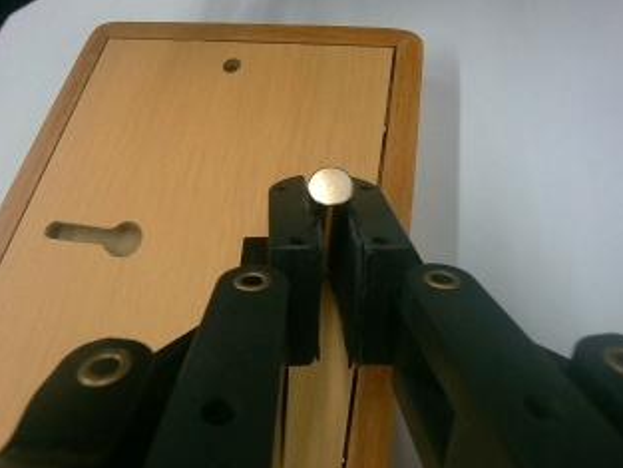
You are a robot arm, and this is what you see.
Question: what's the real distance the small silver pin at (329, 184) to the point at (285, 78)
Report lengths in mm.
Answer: 71

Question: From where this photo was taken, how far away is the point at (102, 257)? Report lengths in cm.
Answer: 13

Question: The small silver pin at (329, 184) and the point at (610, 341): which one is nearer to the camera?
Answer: point at (610, 341)

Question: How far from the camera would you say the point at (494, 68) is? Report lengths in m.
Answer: 0.15

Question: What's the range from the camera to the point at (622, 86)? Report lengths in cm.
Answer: 13

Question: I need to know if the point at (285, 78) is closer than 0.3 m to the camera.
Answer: yes

